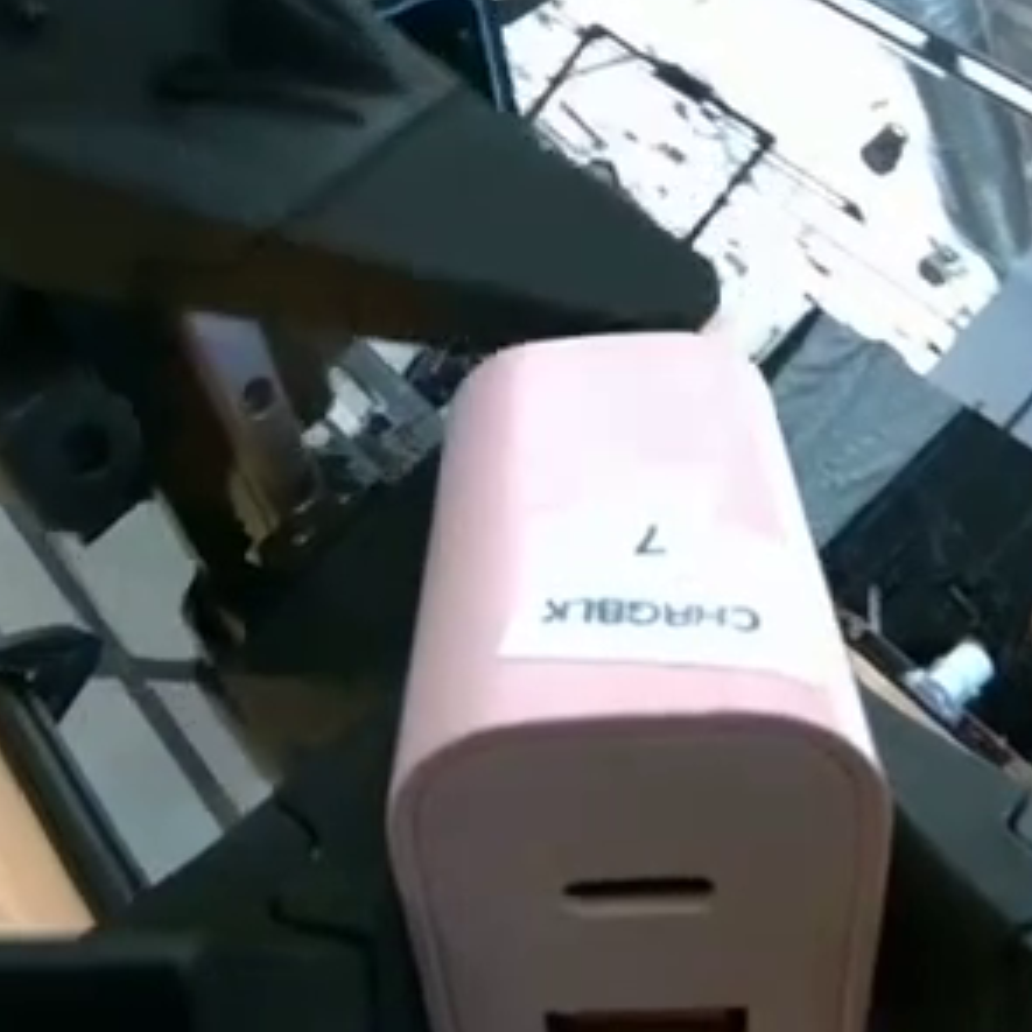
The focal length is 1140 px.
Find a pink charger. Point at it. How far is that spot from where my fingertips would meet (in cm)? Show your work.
Where the fingertips would meet: at (630, 704), depth: about 10.9 cm
Pink charger: at (627, 729), depth: about 6.4 cm
Forward = object depth - fingertip depth = 6.4 - 10.9 = -4.5 cm
Right of the fingertips: about -0.5 cm
Down from the fingertips: about -0.6 cm
Total distance = sqrt(forward^2 + right^2 + down^2) = sqrt((-4.5)^2 + (-0.5)^2 + (-0.6)^2) = 4.6 cm
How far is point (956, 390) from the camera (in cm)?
401.1
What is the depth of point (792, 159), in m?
4.178
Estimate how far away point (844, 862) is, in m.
0.068
